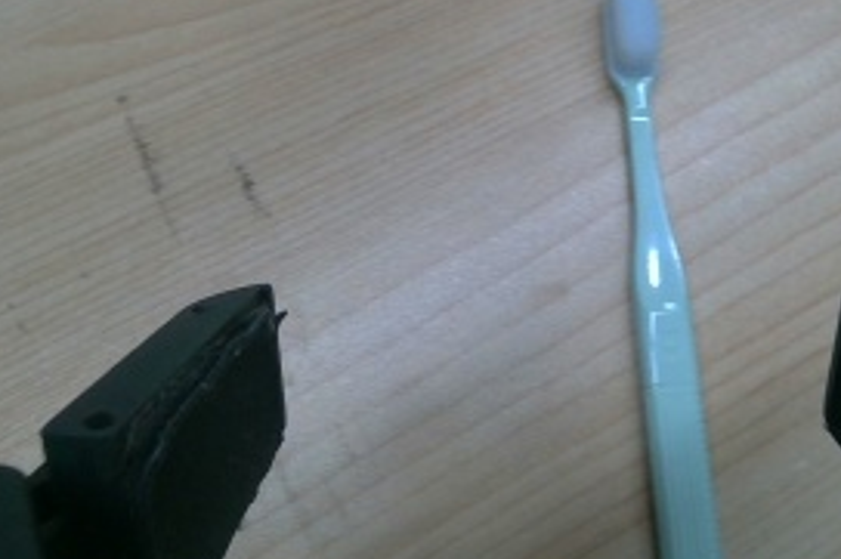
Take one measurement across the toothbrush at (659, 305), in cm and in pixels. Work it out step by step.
Physical size ≈ 1.1 cm
Endpoints: (637, 308), (687, 303)
Size in the image = √((687 − 637)² + (308 − 303)²) = 50 px
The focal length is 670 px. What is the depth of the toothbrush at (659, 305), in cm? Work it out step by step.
Depth = focal length × physical size / size in the image = 670 × 1.1 / 50 = 14.7 cm
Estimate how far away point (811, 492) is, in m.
0.149
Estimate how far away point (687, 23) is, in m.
0.173
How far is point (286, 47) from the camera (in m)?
0.174
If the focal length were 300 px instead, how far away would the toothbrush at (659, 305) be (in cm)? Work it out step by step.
Depth = focal length × physical size / size in the image = 300 × 1.1 / 50 = 6.6 cm
